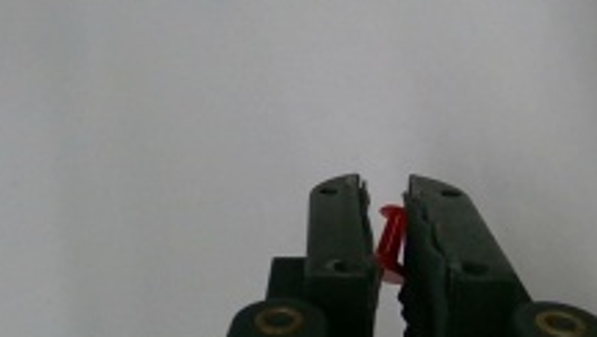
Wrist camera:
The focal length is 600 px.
distance camera to pixel (523,15) (inches): 6.0
distance camera to pixel (321,111) (inches): 6.3
distance camera to pixel (451,277) (inches): 2.9
